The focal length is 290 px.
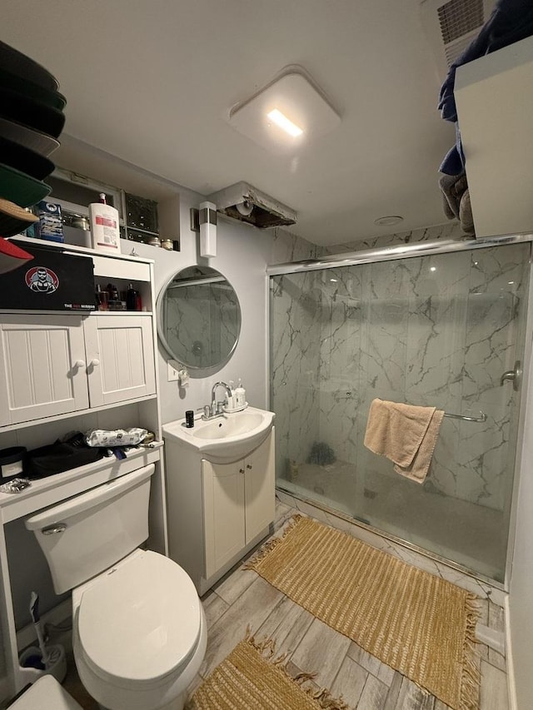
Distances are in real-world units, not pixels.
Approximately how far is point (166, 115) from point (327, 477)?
2536 mm

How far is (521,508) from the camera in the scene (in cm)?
140

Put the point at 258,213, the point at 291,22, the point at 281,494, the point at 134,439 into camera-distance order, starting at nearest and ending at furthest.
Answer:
1. the point at 291,22
2. the point at 134,439
3. the point at 258,213
4. the point at 281,494

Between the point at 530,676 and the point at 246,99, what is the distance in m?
2.12

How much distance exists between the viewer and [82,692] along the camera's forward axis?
1.14 meters

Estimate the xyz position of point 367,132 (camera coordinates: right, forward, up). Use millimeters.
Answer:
(421, 1193, 926)

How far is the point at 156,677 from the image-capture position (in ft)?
2.79

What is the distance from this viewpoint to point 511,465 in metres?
1.60

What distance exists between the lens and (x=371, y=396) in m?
2.19

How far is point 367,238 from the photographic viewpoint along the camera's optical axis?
2.67 meters

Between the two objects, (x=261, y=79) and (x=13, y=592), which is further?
(x=13, y=592)

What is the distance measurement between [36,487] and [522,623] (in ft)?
6.18

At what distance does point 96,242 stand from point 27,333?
46 centimetres

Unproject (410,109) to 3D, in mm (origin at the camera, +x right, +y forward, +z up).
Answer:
(534, 1065, 913)

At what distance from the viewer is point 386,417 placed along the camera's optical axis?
6.37ft

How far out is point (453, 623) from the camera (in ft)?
4.56

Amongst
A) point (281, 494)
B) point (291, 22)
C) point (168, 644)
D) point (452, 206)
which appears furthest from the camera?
point (281, 494)

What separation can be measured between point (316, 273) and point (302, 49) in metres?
1.58

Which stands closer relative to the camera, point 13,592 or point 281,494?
point 13,592

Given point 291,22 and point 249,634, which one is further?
point 249,634

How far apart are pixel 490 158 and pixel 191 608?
5.36 feet

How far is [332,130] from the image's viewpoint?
1.16 m

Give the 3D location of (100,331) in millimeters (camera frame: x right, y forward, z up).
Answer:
(-694, 1197, 97)
